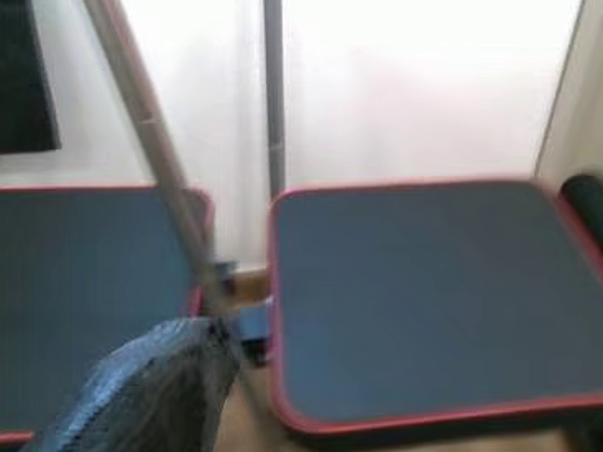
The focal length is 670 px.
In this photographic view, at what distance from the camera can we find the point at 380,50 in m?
0.907

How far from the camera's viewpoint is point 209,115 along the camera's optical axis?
948 millimetres

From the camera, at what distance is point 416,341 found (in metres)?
0.504

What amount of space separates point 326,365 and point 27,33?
0.548 meters

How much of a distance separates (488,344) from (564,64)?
2.053 feet

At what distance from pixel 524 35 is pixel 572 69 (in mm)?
195

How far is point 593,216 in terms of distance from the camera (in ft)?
1.949

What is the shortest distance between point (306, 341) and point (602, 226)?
0.296m

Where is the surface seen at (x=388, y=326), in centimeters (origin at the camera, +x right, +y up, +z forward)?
(6.9, -7.9, 51.6)

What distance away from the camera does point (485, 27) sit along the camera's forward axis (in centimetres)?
90.5

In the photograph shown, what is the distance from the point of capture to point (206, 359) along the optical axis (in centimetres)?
9.7

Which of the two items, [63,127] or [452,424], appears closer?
[452,424]

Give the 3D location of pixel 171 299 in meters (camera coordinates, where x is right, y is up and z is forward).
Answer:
(-0.101, -0.059, 0.539)

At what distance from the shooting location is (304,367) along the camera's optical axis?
0.490 metres

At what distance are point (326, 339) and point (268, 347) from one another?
45 millimetres

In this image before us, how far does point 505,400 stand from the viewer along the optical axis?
45.6 centimetres

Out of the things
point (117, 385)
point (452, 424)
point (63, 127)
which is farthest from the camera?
point (63, 127)

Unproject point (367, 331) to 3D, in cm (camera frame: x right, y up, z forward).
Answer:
(5.2, -8.3, 51.4)

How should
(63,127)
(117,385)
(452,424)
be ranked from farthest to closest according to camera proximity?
(63,127) > (452,424) > (117,385)

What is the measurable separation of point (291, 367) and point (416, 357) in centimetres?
9.3

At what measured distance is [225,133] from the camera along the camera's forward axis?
974mm
